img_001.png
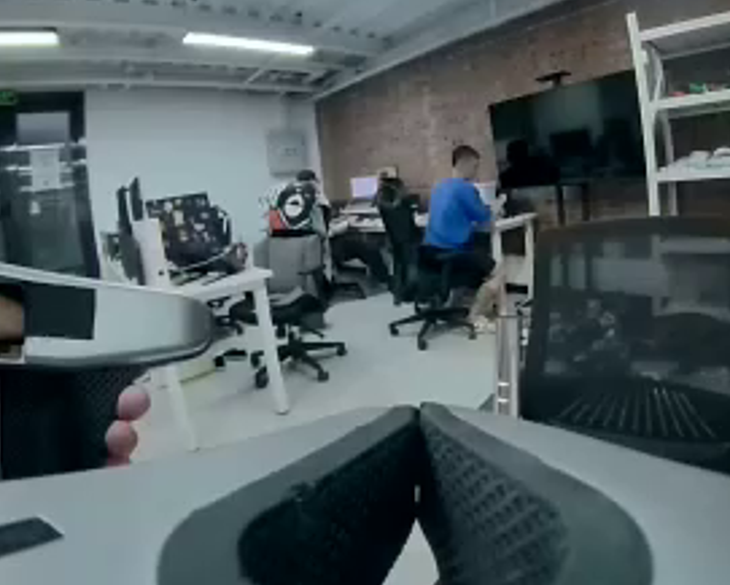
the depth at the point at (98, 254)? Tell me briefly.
Looks like 4.9 m.
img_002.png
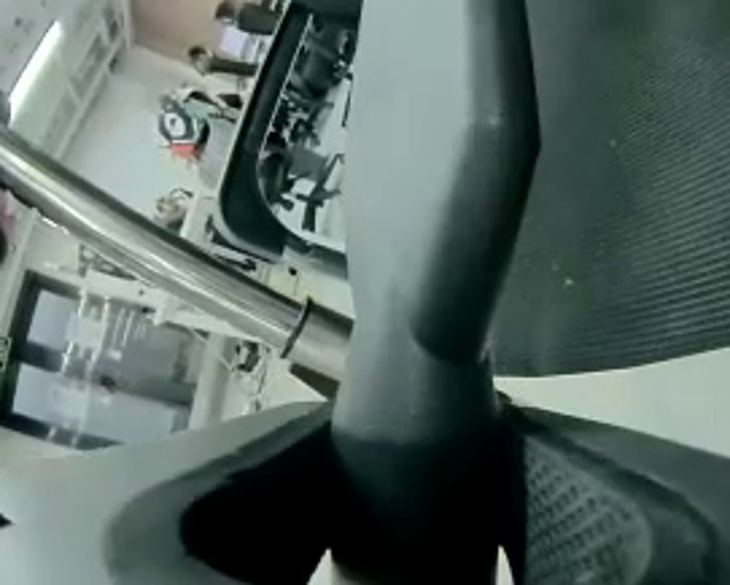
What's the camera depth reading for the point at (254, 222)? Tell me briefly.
Close to 0.4 m.
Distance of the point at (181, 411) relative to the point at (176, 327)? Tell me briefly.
About 1.1 m, straight-line.
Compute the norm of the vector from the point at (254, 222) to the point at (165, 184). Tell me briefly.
approx 5.6 m
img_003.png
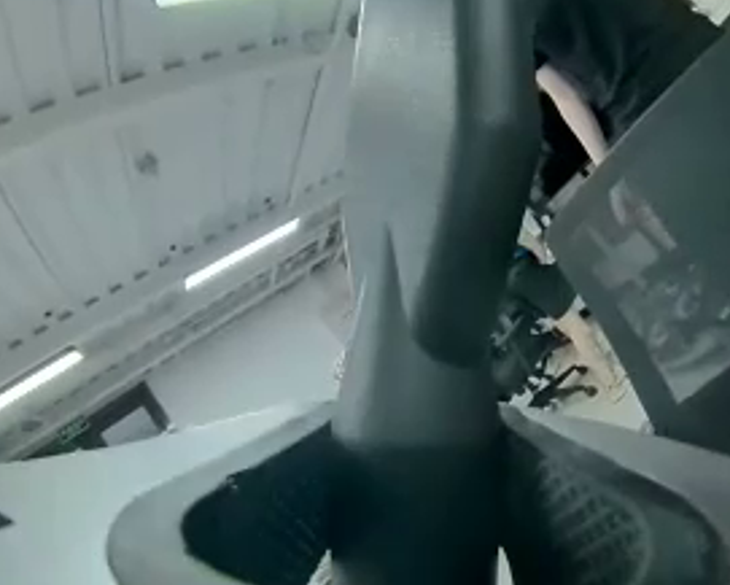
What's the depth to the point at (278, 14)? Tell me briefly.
Roughly 2.3 m from the viewpoint.
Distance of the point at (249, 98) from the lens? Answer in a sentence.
It's about 2.8 m away.
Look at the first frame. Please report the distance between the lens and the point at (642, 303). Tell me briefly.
Roughly 0.7 m from the viewpoint.
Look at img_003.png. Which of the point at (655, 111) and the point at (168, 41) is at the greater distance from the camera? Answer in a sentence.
The more distant is the point at (168, 41).
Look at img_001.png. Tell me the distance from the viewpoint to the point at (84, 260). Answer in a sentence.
The camera is 4.8 m from the point at (84, 260).
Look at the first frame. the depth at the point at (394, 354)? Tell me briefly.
Close to 2.9 m.
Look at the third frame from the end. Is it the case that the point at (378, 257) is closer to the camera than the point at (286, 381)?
no
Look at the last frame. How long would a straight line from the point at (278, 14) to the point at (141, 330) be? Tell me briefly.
~3.7 m
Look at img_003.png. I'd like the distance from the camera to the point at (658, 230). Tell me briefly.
Estimated at 0.5 m.
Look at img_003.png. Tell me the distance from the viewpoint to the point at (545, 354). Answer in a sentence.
It's 2.5 m away.
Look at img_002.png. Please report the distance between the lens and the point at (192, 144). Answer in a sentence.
The depth is 2.4 m.
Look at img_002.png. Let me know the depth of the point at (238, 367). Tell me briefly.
Somewhere near 3.6 m.
